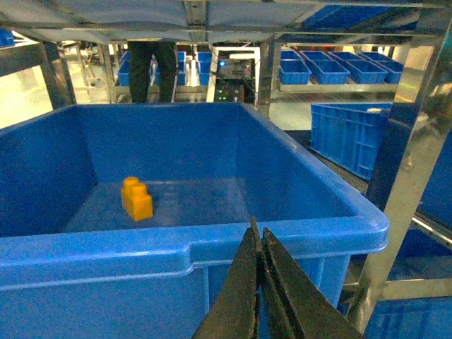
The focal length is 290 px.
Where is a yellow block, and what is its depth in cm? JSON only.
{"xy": [137, 200], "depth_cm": 47.0}
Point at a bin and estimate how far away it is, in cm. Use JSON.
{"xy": [347, 131], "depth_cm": 76.2}
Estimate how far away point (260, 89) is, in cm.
93.2
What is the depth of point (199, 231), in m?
0.153
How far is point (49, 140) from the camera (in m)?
0.458
